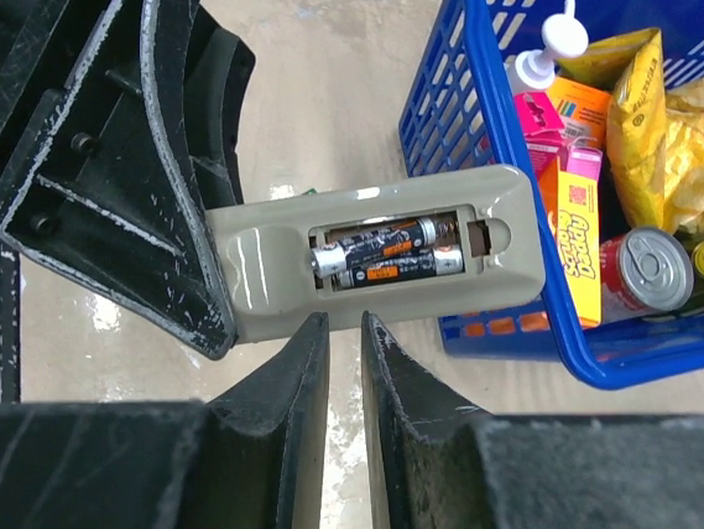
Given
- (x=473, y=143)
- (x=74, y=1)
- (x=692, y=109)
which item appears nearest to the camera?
(x=74, y=1)

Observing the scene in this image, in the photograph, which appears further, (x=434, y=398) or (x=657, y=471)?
(x=434, y=398)

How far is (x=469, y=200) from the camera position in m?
0.16

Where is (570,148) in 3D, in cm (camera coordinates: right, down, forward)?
(17.4, -9.2, 38.5)

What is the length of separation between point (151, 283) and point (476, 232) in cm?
10.8

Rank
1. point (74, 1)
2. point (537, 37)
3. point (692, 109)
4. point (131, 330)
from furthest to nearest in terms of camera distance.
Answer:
1. point (692, 109)
2. point (537, 37)
3. point (131, 330)
4. point (74, 1)

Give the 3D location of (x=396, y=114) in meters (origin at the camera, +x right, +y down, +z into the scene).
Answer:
(0.044, -0.147, 0.479)

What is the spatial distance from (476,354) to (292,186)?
8.35 inches

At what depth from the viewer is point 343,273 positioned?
6.41 inches

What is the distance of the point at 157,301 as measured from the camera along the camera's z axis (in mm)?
158

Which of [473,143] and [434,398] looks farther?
[473,143]

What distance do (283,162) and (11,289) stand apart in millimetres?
235

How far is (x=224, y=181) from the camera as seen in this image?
18.7cm

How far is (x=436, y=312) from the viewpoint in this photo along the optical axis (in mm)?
168

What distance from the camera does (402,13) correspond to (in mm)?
517

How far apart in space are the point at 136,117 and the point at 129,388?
0.27 m

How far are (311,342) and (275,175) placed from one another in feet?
1.11

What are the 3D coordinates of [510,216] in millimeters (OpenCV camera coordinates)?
(52, -16, 161)

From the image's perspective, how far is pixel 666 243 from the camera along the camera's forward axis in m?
0.38

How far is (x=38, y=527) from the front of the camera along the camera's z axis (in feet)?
0.10

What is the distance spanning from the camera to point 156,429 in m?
0.03

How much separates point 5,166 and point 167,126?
2.03 inches

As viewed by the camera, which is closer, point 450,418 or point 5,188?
point 450,418
